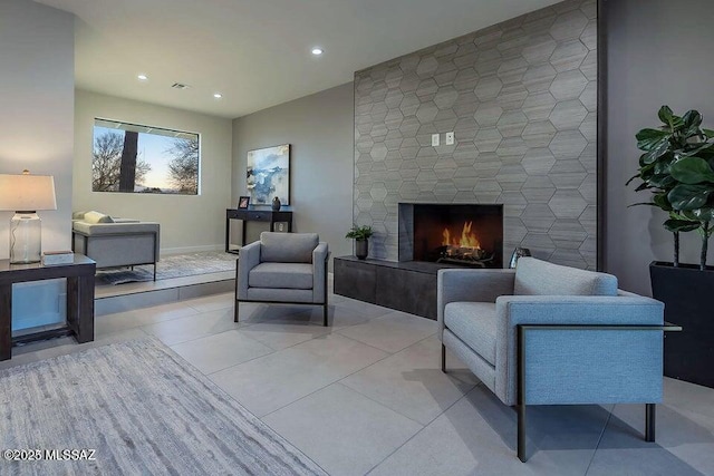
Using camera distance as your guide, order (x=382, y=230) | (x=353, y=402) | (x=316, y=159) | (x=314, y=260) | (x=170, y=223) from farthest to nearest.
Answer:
1. (x=170, y=223)
2. (x=316, y=159)
3. (x=382, y=230)
4. (x=314, y=260)
5. (x=353, y=402)

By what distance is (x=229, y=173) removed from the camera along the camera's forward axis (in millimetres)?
7387

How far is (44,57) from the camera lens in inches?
119

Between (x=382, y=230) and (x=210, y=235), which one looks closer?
(x=382, y=230)

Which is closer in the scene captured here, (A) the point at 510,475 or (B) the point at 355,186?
(A) the point at 510,475

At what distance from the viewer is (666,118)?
237 cm

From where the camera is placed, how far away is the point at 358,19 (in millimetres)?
3336

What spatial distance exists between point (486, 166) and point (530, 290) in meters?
1.65

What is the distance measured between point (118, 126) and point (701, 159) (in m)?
7.11

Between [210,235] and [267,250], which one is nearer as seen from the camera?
[267,250]

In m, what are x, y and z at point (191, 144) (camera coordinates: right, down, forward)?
(-3.08, -1.74, 6.87)

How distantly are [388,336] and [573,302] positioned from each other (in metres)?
1.72

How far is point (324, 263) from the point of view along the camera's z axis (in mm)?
3281

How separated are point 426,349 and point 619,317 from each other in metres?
1.44

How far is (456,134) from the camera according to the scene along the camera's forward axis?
3.70m

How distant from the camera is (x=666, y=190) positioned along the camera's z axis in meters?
2.33

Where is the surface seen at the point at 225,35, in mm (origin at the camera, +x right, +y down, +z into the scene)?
(-1290, -1998, 3639)

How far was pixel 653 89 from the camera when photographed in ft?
8.99

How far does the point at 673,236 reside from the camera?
266cm

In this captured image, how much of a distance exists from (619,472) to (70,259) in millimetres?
3640

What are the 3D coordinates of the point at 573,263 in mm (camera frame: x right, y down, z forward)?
(1763, 208, 3004)

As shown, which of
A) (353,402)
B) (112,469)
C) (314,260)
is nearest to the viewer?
(112,469)

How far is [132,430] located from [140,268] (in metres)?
4.09
